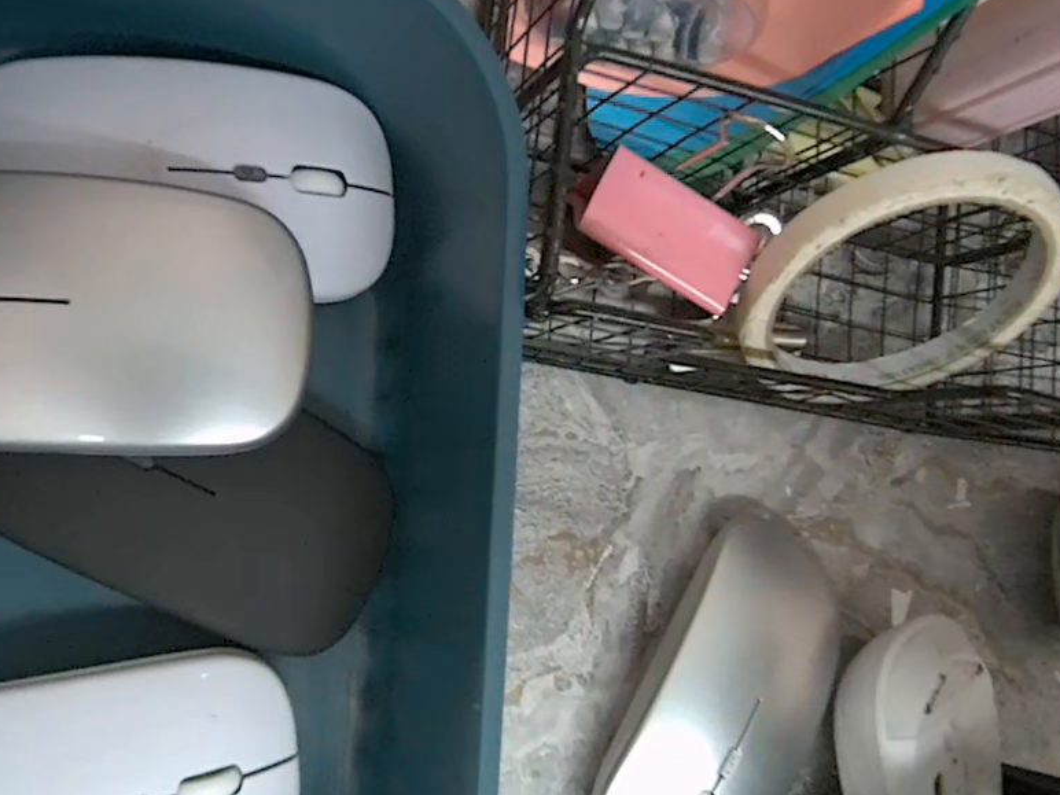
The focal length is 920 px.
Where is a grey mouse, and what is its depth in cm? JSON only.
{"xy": [716, 738], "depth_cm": 26.8}
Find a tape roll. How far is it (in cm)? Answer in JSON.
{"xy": [945, 177], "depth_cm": 23.2}
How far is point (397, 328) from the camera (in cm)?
26.0
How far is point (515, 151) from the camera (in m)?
0.213
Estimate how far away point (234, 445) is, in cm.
20.6
